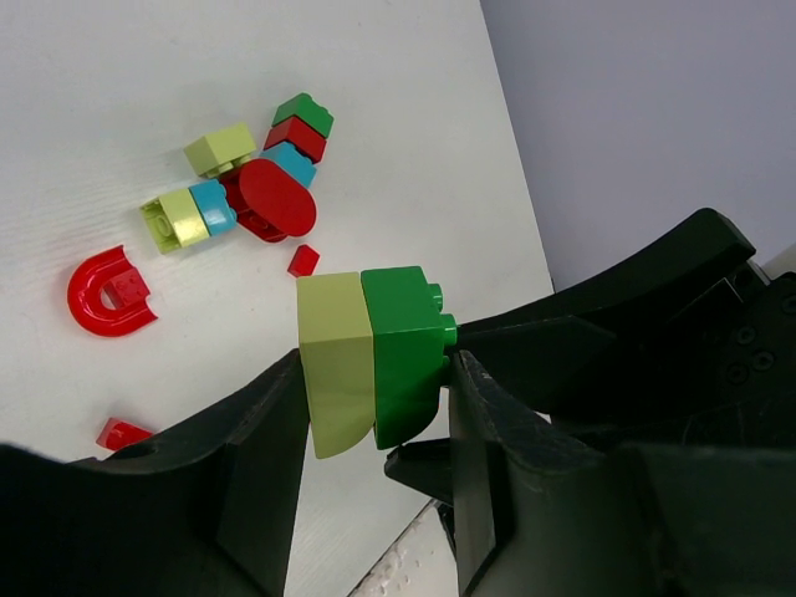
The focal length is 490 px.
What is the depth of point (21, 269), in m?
0.249
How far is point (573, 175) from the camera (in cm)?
64.7
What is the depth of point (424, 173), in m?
0.489
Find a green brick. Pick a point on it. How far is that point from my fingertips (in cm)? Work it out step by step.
Where the fingertips would meet: at (375, 361), depth ≈ 14.9 cm
Green brick: at (413, 335), depth ≈ 12.5 cm
Ahead = object depth - fingertip depth = 12.5 - 14.9 = -2.4 cm
Right of the fingertips ≈ 1.1 cm
Down from the fingertips ≈ -1.0 cm
Distance = √(ahead² + right² + down²) = √((-2.4)² + 1.1² + (-1.0)²) = 2.8 cm
